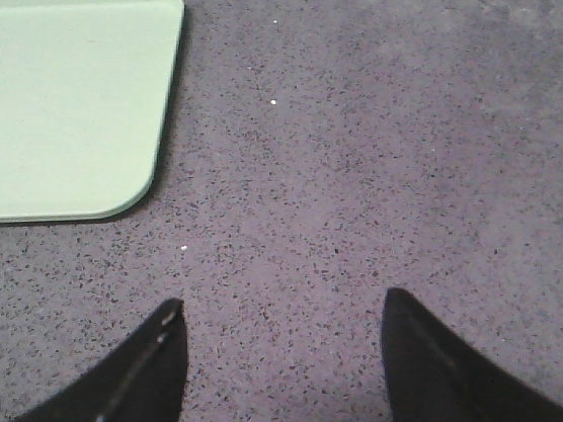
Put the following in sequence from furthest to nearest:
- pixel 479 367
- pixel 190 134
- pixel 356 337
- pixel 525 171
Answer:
pixel 190 134, pixel 525 171, pixel 356 337, pixel 479 367

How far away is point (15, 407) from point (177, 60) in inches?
11.23

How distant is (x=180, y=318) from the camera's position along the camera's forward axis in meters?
0.104

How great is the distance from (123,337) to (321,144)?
0.601ft

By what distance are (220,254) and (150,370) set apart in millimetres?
221

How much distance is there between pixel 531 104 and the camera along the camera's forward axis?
37.3cm

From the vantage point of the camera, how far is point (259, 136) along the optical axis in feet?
1.197

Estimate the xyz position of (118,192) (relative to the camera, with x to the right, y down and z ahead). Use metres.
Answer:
(-0.108, -0.012, 0.330)

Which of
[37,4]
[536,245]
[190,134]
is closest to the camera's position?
[536,245]

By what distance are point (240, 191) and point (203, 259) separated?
56 mm

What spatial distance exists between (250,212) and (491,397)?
25.8 centimetres

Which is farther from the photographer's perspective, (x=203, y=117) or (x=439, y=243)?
(x=203, y=117)

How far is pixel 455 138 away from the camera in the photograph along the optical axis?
355 millimetres

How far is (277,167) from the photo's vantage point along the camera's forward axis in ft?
1.135

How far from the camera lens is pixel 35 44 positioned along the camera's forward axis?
440 millimetres

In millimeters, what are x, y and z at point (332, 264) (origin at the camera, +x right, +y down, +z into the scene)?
(31, 32, 299)

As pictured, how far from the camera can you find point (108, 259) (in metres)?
0.308

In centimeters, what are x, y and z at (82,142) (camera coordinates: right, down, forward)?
(-14.6, -5.1, 36.6)

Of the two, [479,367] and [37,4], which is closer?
[479,367]

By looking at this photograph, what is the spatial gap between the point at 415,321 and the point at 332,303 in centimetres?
19.0

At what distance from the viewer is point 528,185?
0.327 meters

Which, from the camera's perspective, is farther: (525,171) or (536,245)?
(525,171)

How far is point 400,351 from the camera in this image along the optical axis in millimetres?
100
